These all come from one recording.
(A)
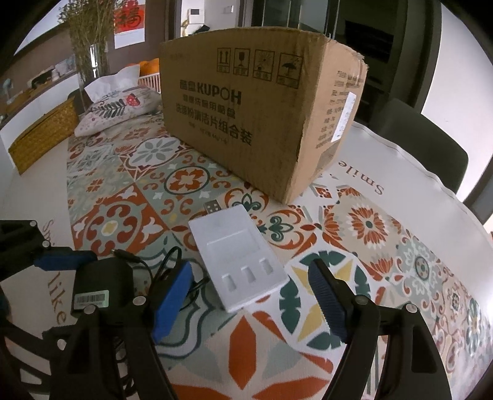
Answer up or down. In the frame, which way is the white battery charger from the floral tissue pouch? down
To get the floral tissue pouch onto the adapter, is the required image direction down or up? down
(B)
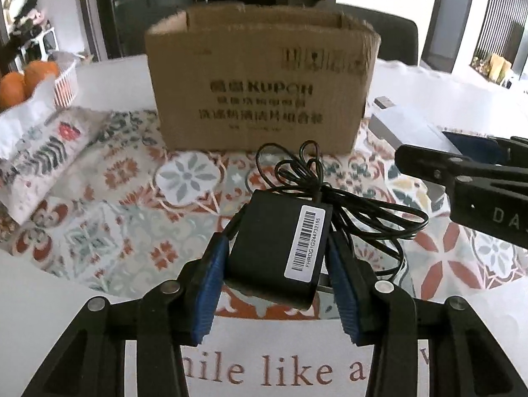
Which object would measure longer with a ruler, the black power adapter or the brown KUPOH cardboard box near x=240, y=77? brown KUPOH cardboard box
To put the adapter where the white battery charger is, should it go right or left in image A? right
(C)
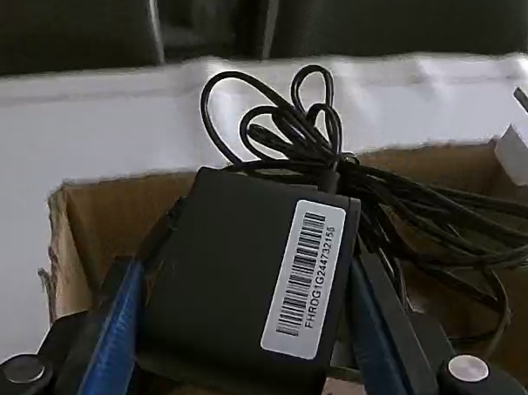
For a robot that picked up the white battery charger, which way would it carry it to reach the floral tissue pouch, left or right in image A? left
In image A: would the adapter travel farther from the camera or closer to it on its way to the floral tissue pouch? farther
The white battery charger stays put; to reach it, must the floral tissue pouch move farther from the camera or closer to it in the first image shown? closer
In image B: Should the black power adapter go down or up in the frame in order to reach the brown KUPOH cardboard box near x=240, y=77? up
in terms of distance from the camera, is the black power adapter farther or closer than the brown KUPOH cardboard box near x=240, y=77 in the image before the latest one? closer
